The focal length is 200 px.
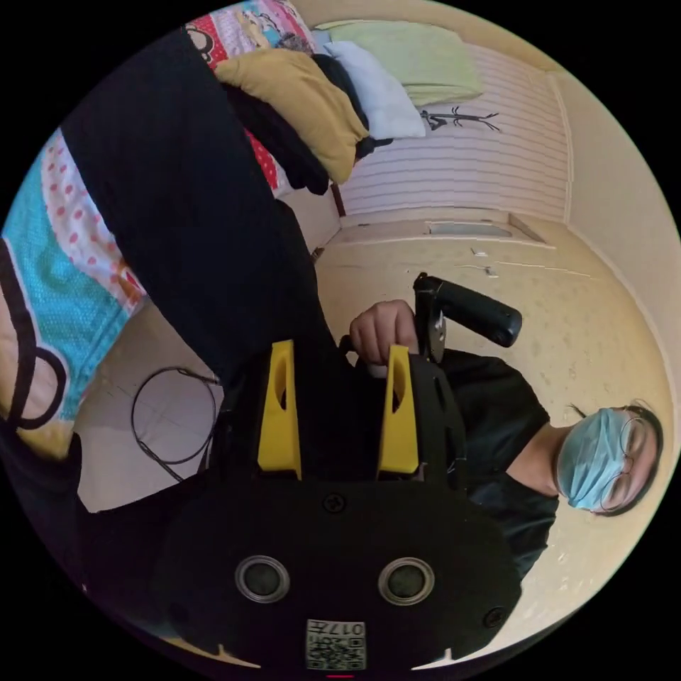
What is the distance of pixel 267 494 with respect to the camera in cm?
4.7

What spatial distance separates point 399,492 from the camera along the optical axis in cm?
4.8

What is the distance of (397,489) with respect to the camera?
49 mm

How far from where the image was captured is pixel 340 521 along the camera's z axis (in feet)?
0.137

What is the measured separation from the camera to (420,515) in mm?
42

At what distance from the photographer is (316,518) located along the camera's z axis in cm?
4.2

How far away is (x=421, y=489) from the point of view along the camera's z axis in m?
0.048
